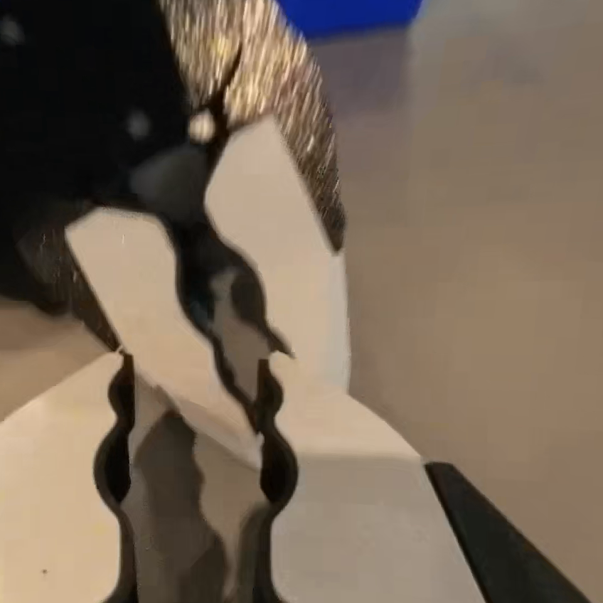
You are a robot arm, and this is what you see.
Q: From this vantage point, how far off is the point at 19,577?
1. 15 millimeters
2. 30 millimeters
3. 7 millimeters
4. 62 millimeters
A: 4
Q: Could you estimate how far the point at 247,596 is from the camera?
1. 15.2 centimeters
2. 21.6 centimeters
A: 1
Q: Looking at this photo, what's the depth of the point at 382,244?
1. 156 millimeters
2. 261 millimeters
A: 2
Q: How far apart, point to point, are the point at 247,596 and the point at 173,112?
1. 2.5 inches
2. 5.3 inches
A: 2
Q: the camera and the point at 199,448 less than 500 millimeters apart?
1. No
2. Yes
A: 2
